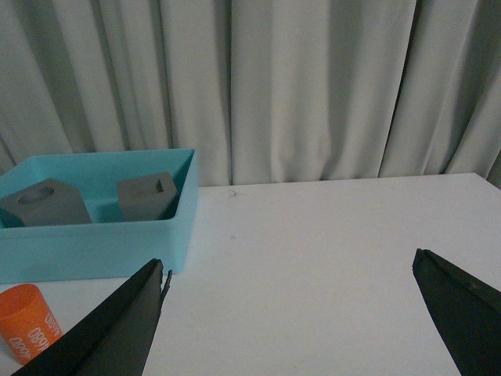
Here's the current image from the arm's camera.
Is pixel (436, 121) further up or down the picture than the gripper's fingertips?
Up.

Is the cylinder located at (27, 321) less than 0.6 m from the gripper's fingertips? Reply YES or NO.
YES.

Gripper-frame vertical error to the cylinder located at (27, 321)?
Down: 0.203 m.

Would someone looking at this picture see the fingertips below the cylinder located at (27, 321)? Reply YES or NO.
NO.

